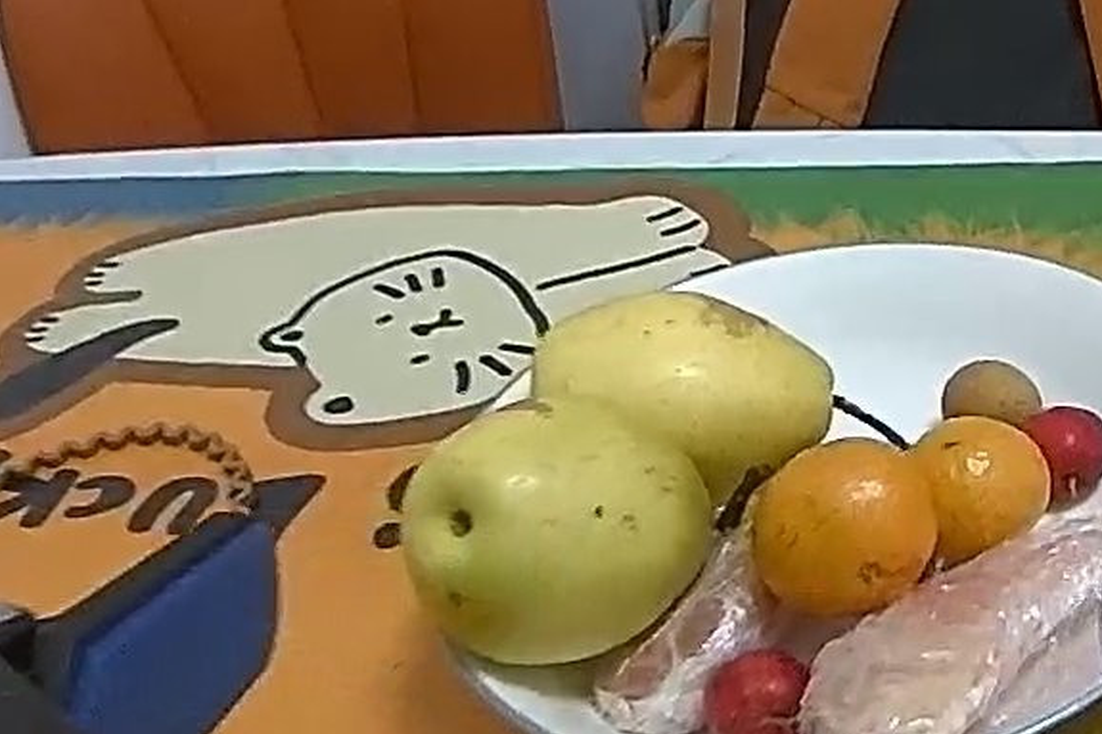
If the white plate at <892, 313> were slid straight up to the top edge of the photo, would it still be in the left half?
a: yes b: no
b: no
If the wrist turned the camera toward the white plate at <892, 313>, would it be turning left or right?
a: right b: left
a: right
